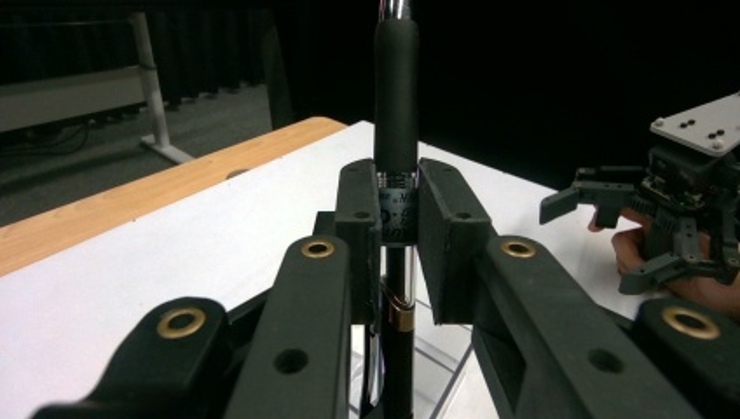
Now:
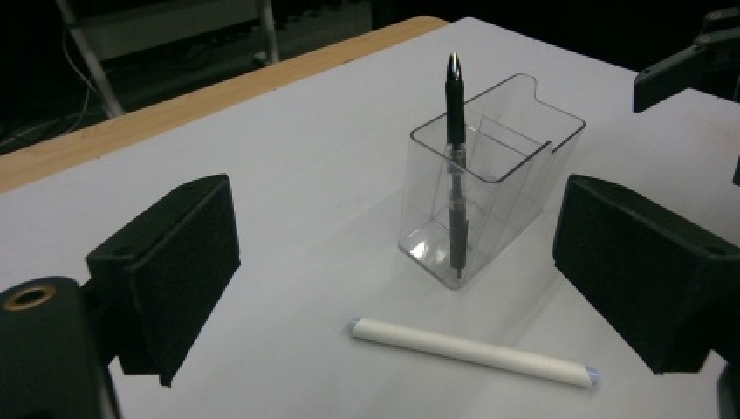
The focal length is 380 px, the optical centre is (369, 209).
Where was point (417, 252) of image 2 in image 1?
out of view
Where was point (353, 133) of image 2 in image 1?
[237, 277]
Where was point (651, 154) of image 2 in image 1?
hidden
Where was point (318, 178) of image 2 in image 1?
hidden
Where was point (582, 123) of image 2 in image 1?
hidden
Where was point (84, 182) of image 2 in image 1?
out of view
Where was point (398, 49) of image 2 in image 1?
[293, 159]
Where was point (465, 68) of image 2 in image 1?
hidden
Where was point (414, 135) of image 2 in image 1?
hidden
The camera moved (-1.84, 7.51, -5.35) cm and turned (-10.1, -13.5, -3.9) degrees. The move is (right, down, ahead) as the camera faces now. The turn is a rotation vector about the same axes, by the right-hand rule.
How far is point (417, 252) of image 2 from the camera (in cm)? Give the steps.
Match in image 1: out of view, so can't triangulate
Depth ≈ 27.6 cm
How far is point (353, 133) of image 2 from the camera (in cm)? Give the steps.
Match in image 1: (237, 277)
Lens distortion: small
With the camera's turn undone = (237, 277) rotated by (10.1, 13.5, 3.9) degrees = (331, 202)
Shift in y = 202 - 133 = 69 px
Pixels from centre = 202 - 209 = -7 px
Depth = (focal length * move down - pixels from centre * move ahead) / shift = (380 * 7.51 - (-7) * (-5.35)) / 69 = (2853.8 - 37.45) / 69 = 2816.35 / 69 = 40.8 cm
